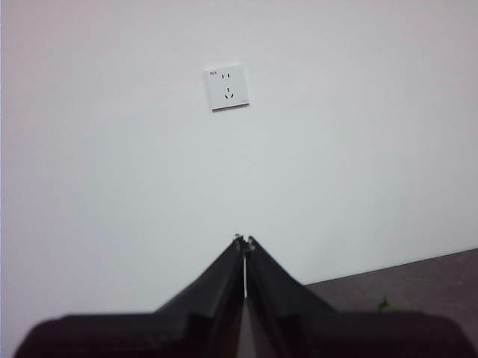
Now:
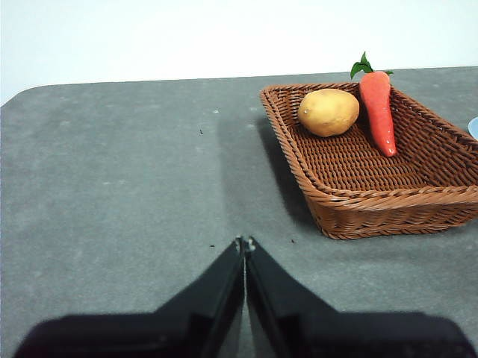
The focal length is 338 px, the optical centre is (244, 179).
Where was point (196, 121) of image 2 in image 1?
out of view
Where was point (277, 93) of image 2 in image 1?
hidden
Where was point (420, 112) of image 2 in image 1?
out of view
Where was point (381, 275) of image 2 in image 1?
out of view
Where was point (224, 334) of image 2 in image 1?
on the gripper
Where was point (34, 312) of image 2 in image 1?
out of view
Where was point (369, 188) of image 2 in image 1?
out of view
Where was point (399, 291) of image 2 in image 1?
out of view
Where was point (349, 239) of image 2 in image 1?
out of view
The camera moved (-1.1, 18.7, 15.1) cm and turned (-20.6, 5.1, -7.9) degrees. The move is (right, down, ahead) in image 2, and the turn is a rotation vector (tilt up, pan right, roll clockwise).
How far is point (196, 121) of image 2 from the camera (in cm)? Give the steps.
Same point in image 1: out of view, so can't triangulate
Depth by eye: about 54.5 cm
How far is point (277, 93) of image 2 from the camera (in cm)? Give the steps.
Same point in image 1: hidden, so can't triangulate
Depth by eye: about 49.2 cm
